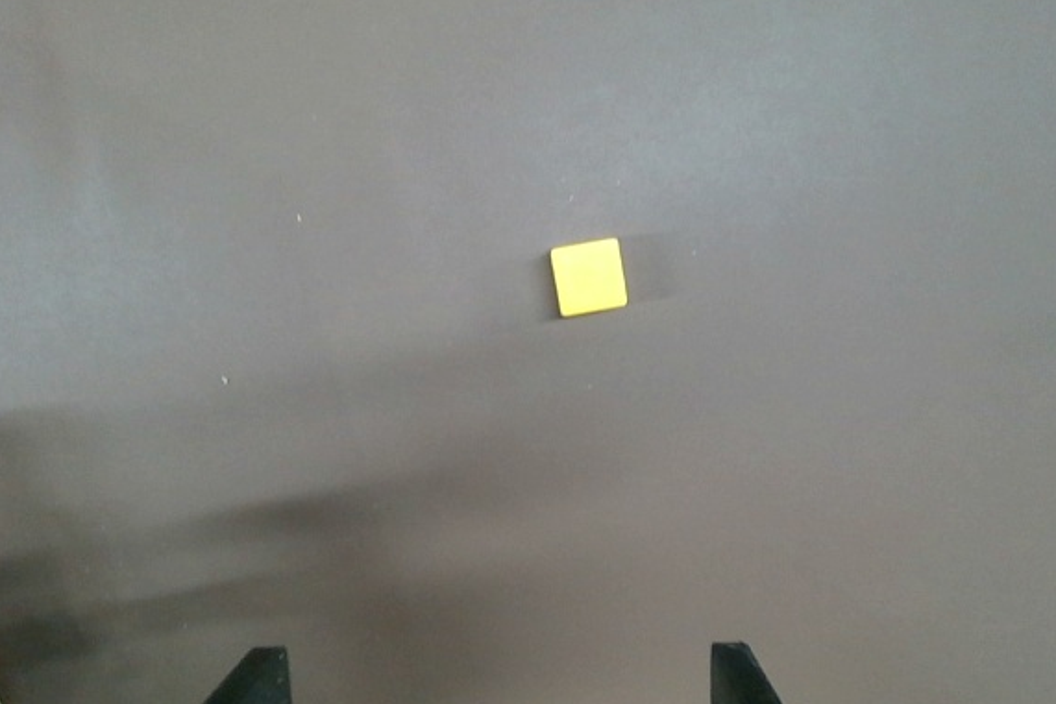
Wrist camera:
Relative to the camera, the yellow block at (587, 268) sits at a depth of 20.8 inches.
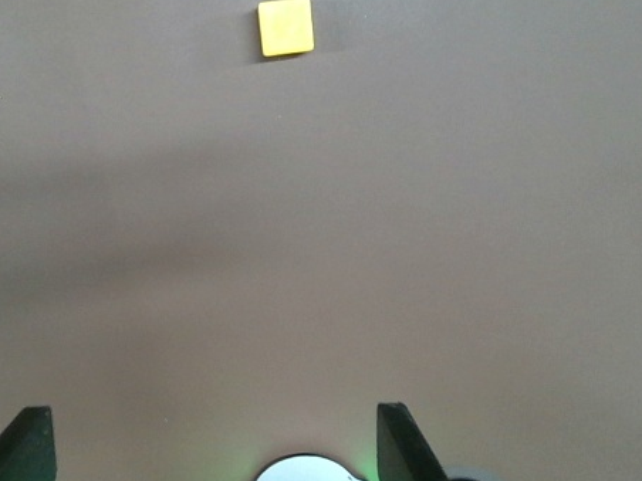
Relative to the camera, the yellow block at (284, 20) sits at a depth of 20.9 inches.
